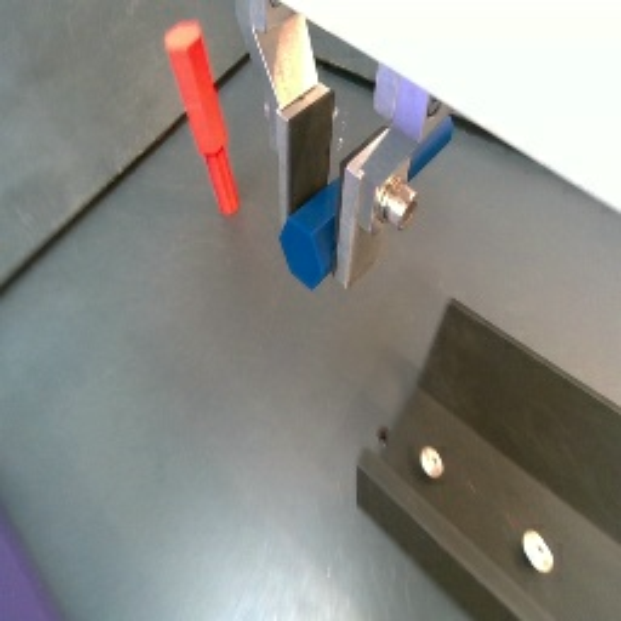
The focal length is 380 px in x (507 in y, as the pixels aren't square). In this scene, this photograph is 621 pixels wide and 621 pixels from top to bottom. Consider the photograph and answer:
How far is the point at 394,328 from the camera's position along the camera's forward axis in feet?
0.764

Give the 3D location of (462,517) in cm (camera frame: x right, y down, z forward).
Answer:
(7.4, 7.2, 17.6)

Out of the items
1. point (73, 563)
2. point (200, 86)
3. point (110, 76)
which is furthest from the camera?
point (110, 76)

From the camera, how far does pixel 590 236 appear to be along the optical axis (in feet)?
0.806

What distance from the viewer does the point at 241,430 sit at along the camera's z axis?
0.215 meters

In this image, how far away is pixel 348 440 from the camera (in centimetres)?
20.6

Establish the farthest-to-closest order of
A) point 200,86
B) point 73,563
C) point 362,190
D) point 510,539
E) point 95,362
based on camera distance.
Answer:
point 95,362
point 200,86
point 73,563
point 510,539
point 362,190

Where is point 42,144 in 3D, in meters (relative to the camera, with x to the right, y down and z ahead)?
(-0.201, -0.098, 0.290)

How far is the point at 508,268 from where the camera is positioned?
24.2 cm

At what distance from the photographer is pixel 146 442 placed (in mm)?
219

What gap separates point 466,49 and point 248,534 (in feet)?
0.595

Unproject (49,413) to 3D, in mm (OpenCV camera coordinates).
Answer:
(-158, 47, 234)

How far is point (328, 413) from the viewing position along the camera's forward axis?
21.4 centimetres

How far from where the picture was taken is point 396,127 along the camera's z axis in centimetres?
10.8

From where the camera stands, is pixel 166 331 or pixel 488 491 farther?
pixel 166 331

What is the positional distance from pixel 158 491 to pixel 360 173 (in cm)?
16.8

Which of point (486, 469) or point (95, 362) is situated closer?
point (486, 469)

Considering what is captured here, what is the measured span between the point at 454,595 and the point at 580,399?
0.085m

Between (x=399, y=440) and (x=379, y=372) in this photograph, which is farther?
(x=379, y=372)

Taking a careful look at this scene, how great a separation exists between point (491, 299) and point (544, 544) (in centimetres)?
10.9

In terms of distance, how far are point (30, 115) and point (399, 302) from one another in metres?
0.293

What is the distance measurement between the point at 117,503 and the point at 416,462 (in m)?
0.160

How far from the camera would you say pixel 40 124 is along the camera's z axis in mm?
289
